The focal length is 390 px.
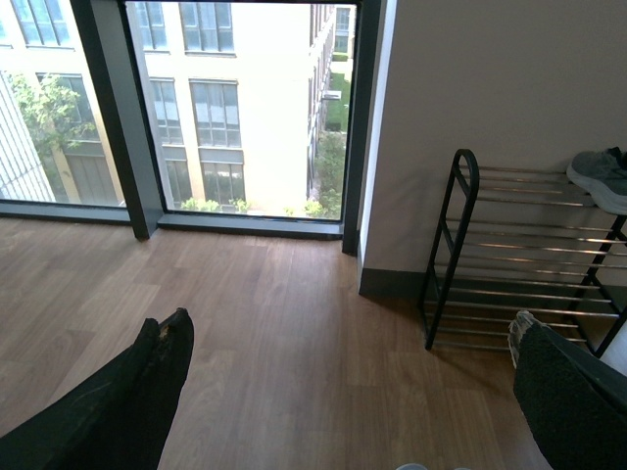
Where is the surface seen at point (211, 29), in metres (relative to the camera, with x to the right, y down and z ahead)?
(-0.318, -0.655, 1.209)

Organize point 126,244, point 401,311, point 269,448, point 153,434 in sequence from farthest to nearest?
point 126,244, point 401,311, point 269,448, point 153,434

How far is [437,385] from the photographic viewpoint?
2.990 ft

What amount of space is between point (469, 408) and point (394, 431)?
182 mm

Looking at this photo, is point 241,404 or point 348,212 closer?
point 241,404

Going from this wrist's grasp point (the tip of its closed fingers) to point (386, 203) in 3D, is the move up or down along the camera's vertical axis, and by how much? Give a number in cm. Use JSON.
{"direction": "up", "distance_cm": 11.0}

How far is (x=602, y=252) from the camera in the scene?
901mm

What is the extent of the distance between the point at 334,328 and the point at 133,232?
0.888 m

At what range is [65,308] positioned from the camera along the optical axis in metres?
1.144

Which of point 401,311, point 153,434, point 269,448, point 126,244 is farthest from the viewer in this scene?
point 126,244

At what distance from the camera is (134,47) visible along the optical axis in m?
1.224

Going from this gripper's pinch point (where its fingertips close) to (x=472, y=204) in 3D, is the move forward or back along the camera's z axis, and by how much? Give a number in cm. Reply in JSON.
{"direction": "forward", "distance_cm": 65.7}

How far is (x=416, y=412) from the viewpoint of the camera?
2.813 feet

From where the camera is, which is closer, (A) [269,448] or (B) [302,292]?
(A) [269,448]

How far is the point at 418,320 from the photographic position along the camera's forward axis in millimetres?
1082

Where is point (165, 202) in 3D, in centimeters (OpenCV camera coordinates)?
(-59.4, -15.2, 156.3)

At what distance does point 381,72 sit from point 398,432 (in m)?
0.786

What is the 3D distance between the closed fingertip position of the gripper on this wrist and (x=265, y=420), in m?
0.843

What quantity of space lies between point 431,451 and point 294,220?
3.160 ft

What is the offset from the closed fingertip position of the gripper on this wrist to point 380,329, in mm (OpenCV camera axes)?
(173, 221, 958)

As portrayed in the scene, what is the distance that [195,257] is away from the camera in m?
1.358

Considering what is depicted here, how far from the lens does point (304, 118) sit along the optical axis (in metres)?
1.325

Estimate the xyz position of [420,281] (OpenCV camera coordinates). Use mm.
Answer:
(291, 112, 1059)

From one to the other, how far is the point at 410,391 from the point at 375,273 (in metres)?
0.317

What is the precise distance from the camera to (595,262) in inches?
37.16

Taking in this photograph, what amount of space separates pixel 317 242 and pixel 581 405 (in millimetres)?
1358

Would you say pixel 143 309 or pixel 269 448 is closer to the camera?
pixel 269 448
